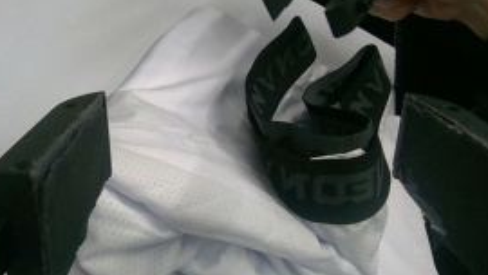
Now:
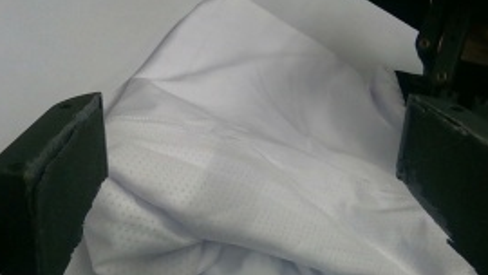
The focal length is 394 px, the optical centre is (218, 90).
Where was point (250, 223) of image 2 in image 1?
[223, 216]
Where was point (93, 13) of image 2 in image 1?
[77, 32]
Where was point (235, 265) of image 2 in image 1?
[214, 259]
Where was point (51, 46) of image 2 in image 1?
[38, 62]
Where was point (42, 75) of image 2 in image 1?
[30, 89]
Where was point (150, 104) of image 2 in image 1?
[131, 112]
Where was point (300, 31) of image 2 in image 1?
hidden
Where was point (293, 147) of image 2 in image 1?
hidden
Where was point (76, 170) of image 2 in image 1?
on the gripper
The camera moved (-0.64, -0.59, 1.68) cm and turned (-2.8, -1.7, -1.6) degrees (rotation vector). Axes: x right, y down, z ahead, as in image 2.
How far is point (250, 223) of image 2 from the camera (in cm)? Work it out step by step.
Match in image 1: (223, 216)
Lens distortion: small
Without the rotation = (223, 216) rotated by (2.8, 1.7, 1.6) degrees = (231, 195)
Shift in y = 195 − 223 = -28 px
Pixels from centre = 195 − 90 = 105 px
Depth = (focal length × move down − pixels from centre × move ahead) ÷ shift = (394 × (-0.59) − 105 × 1.68) ÷ (-28) = (-232.46 − 176.4) ÷ (-28) = -408.86 ÷ (-28) = 14.6 cm
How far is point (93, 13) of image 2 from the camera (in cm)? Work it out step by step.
Match in image 1: (77, 32)
Lens distortion: small
Without the rotation = (77, 32) rotated by (2.8, 1.7, 1.6) degrees = (91, 9)
Shift in y = 9 − 13 = -4 px, too small to triangulate
Estimated depth ≈ 25.0 cm
